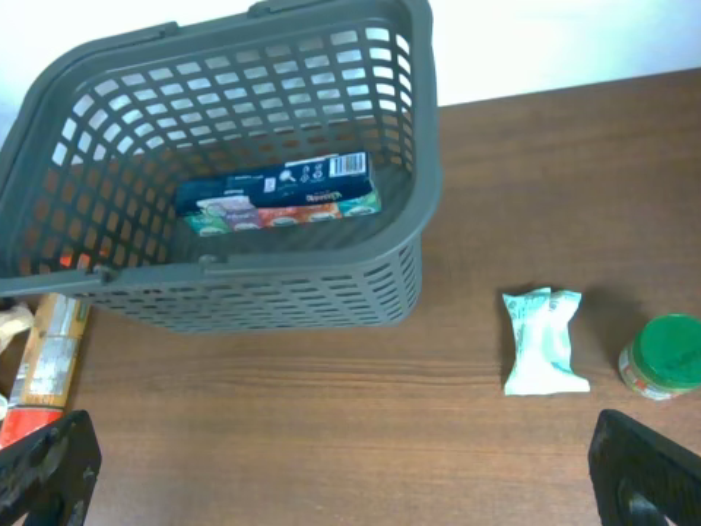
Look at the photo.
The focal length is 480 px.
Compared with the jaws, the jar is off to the right.
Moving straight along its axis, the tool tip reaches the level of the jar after 28 centimeters.
